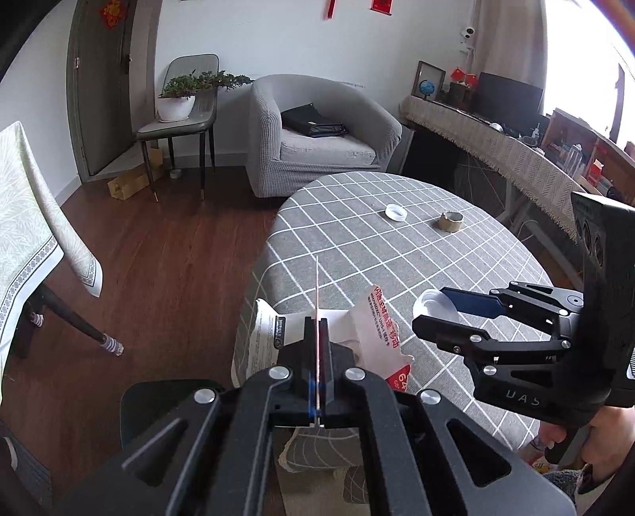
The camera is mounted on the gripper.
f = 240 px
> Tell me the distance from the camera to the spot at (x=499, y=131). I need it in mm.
About 752 mm
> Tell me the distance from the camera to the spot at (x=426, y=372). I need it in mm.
About 167 mm
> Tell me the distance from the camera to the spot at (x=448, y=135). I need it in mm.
About 1079 mm
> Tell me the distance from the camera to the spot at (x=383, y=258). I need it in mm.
About 259 mm
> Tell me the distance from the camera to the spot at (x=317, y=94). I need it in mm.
About 1225 mm
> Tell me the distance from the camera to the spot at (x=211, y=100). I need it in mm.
About 1102 mm
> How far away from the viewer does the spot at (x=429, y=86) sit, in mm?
About 1229 mm
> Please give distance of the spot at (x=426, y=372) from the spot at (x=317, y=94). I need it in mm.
About 1536 mm
